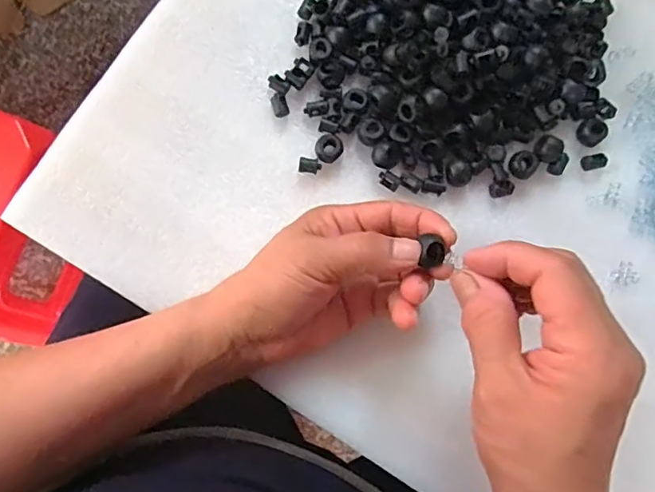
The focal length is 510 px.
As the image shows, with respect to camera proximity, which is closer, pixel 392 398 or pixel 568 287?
pixel 568 287

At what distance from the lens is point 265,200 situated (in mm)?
333

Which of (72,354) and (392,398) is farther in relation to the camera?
(392,398)

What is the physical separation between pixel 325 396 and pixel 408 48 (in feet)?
0.72

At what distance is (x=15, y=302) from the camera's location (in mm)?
609

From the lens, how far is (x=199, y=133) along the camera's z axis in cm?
33.2

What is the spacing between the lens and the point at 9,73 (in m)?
0.88

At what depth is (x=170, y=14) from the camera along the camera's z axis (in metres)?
0.33

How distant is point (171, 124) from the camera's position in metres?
0.33

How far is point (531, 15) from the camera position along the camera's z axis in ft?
1.07

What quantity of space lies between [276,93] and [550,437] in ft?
0.81

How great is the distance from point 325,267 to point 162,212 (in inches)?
4.95

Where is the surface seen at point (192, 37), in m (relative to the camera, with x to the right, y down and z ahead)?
(-0.090, -0.138, 0.337)

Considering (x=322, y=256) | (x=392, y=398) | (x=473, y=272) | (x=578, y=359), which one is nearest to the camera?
(x=578, y=359)

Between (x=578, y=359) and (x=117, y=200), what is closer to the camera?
(x=578, y=359)

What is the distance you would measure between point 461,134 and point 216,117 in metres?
0.16

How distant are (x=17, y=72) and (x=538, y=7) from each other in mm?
892

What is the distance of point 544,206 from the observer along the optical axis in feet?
1.11

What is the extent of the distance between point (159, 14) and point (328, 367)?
0.823ft

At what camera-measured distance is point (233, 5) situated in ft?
1.12

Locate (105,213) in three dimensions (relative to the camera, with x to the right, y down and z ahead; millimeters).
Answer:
(-140, -20, 318)

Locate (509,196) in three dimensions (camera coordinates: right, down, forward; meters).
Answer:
(0.118, -0.032, 0.339)

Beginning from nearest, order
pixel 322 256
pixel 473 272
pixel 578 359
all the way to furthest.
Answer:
pixel 578 359, pixel 473 272, pixel 322 256
